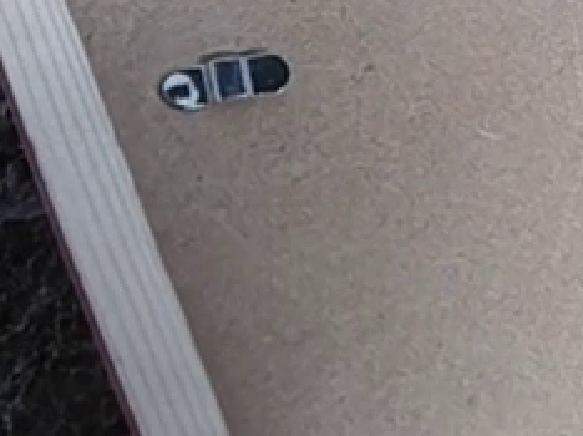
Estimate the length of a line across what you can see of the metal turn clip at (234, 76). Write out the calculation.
True size ≈ 2.5 cm
Edge pixels: (159, 93), (288, 65)
Size in pixels = √((288 - 159)² + (93 - 65)²) = 132 px
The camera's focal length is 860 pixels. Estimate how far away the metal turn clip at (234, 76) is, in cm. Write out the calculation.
Distance from the camera = focal length × true size / size in pixels = 860 × 2.5 / 132 = 16.3 cm
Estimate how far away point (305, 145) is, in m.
0.159
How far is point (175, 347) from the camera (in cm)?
15.1
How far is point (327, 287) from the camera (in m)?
0.158
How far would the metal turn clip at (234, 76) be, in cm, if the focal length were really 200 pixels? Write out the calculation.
Distance from the camera = focal length × true size / size in pixels = 200 × 2.5 / 132 = 3.8 cm
